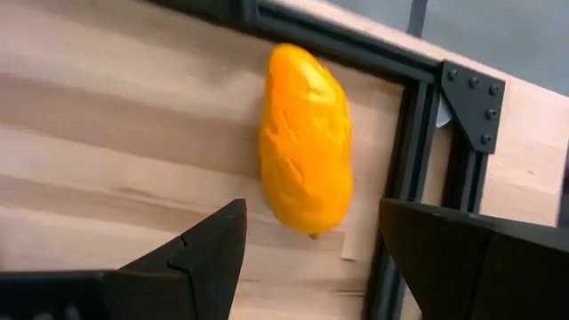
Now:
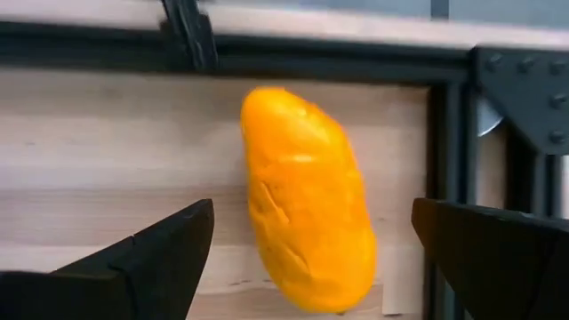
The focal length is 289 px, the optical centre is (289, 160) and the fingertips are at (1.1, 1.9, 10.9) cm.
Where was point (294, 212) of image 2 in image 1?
[303, 135]
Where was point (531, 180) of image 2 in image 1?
[464, 168]
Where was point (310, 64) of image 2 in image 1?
[325, 41]
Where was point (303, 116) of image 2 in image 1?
[318, 71]
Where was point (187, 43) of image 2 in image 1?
out of view
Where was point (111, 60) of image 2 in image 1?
out of view
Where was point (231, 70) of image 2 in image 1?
[261, 28]
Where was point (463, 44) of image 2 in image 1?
[435, 57]
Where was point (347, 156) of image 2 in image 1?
[344, 108]
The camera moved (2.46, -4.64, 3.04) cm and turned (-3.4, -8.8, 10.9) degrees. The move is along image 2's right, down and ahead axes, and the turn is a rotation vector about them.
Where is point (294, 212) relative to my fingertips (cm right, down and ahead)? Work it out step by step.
Same point in image 1: (303, 135)
Lens distortion: small
Without the rotation = (303, 135) rotated by (3.4, 8.8, -10.9) degrees = (341, 111)
Disparity in y = 111 − 212 = -101 px
Pixels from centre = 111 − 160 = -49 px
Depth = (focal length × move down − pixels from centre × move ahead) ÷ disparity = (289 × (-4.64) − (-49) × 3.04) ÷ (-101) = (-1340.96 − (-148.96)) ÷ (-101) = -1192 ÷ (-101) = 11.8 cm
Right of the camera = (x − centre x) × depth ÷ focal length = (294 − 289) × 11.8 ÷ 289 = 0.2 cm
Down from the camera = (y − centre y) × depth ÷ focal length = (212 − 160) × 11.8 ÷ 289 = 2.1 cm
Offset = (right, down, depth) − fingertips = (0.2, 2.1, 11.8) − (1.1, 1.9, 10.9) = (-0.9, 0.2, 0.9) cm
If I closed now, would that point be between the fingertips? maybe
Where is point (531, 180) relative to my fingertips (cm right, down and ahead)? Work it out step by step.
Same point in image 1: (464, 168)
Lens distortion: small
Without the rotation = (464, 168) rotated by (3.4, 8.8, -10.9) degrees = (528, 109)
Disparity in y = 109 − 180 = -71 px
Pixels from centre = 109 − 160 = -51 px
Depth = (focal length × move down − pixels from centre × move ahead) ÷ disparity = (289 × (-4.64) − (-51) × 3.04) ÷ (-71) = (-1340.96 − (-155.04)) ÷ (-71) = -1185.92 ÷ (-71) = 16.7 cm
Right of the camera ≈ 14.2 cm
Down from the camera ≈ 1.1 cm
Offset = (right, down, depth) − fingertips = (14.2, 1.1, 16.7) − (1.1, 1.9, 10.9) = (13.1, -0.8, 5.8) cm
If I closed now, would that point be between the fingertips? no
